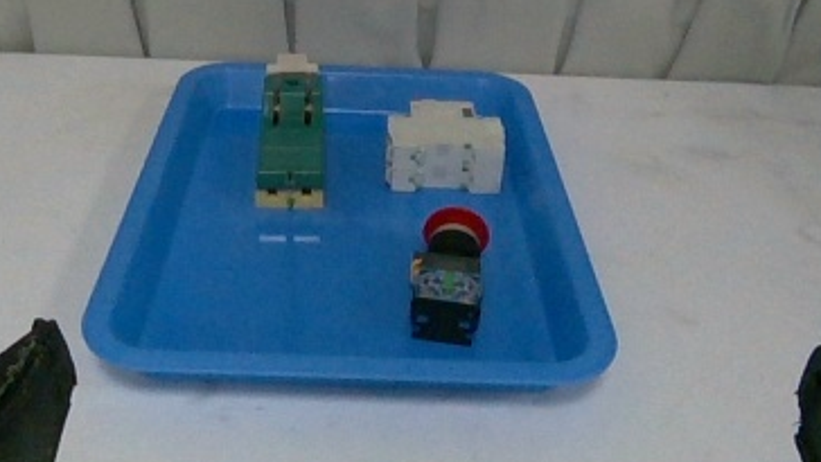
if the hand moves 0.1 meters straight ahead, does it still fall short of the blue tray at 183,305
Format: JSON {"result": true}
In a straight line, how far is the button at 449,271 from the fingertips? Report lengths in m. A rough figure will do. Format: JSON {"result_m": 0.38}
Determine whether the blue tray at 183,305 is positioned to the right of the gripper in the frame. Format: JSON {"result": false}
